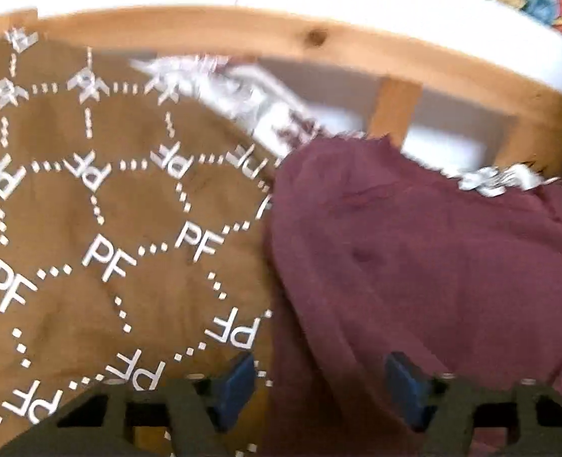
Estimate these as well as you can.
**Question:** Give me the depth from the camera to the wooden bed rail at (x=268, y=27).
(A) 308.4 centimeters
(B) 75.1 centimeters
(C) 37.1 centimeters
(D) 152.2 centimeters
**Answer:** (C)

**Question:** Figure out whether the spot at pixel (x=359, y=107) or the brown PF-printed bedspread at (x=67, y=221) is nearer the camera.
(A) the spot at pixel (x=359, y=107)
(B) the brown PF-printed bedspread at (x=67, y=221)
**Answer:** (B)

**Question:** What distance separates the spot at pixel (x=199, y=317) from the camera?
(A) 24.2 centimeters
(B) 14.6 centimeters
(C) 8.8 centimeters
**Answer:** (A)

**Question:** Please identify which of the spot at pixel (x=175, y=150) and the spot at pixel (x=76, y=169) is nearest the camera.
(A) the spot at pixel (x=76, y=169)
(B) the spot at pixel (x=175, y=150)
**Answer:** (A)

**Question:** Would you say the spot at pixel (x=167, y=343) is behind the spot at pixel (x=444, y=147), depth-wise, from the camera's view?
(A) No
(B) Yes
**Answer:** (A)

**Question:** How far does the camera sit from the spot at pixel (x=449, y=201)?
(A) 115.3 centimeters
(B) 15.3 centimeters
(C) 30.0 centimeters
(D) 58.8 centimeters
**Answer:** (C)

